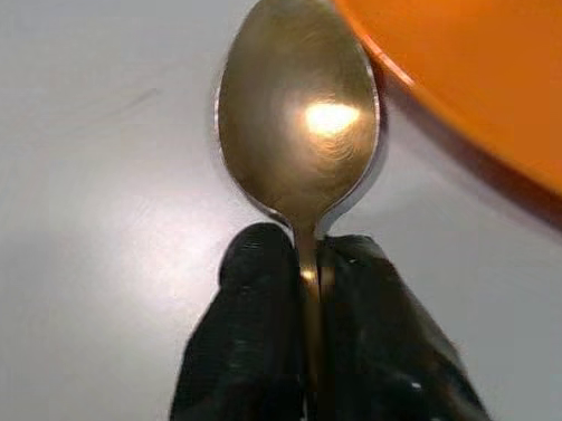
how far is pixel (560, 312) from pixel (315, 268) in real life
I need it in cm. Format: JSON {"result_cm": 5.0}
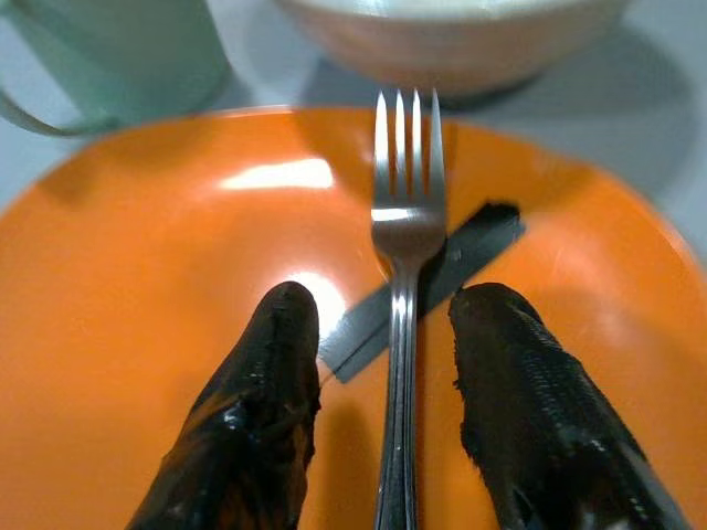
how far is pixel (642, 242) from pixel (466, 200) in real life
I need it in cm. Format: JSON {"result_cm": 5.5}
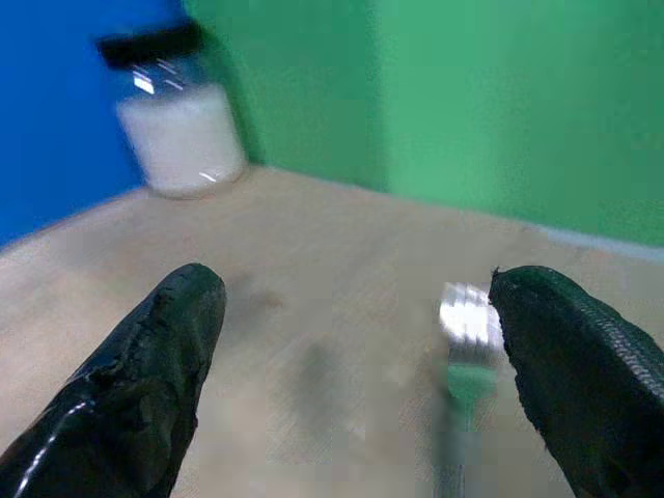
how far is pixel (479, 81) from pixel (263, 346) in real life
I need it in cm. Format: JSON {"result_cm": 24.3}
